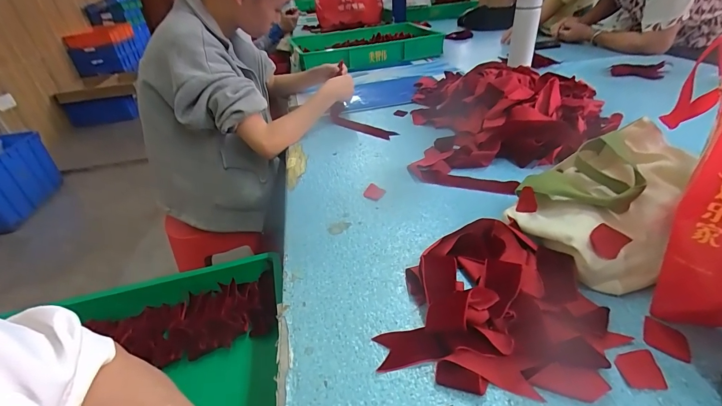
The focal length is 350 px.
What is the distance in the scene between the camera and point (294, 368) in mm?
340

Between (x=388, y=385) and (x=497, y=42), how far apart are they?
1.509 meters

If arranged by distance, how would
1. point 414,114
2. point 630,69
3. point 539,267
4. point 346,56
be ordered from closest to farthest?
1. point 539,267
2. point 414,114
3. point 630,69
4. point 346,56

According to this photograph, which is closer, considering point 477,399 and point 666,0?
point 477,399

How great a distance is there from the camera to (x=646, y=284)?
378mm

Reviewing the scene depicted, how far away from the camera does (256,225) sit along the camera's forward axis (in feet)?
3.060

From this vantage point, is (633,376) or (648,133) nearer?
(633,376)

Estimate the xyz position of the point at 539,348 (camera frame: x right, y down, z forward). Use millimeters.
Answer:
(164, 133, 321)

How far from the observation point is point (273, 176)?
2.950 ft

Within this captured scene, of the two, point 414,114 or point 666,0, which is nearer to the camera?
point 414,114

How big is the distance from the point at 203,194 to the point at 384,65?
0.806m

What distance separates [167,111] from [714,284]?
88.4cm

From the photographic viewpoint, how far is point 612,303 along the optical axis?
37.1 centimetres

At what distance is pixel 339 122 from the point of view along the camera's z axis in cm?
86.2

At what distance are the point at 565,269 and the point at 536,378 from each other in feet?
0.445

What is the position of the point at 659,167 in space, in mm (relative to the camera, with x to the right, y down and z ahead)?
(362, -44, 425)

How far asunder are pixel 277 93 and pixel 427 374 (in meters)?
1.042

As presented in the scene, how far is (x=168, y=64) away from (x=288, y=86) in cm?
45.2

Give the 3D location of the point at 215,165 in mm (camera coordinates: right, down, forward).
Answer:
(-346, -89, 832)

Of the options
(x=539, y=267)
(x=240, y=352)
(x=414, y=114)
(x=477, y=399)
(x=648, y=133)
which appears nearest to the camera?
(x=477, y=399)

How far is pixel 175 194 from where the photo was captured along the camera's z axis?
863 mm

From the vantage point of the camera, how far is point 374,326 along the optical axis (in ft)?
1.225

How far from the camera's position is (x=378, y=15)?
2.190m
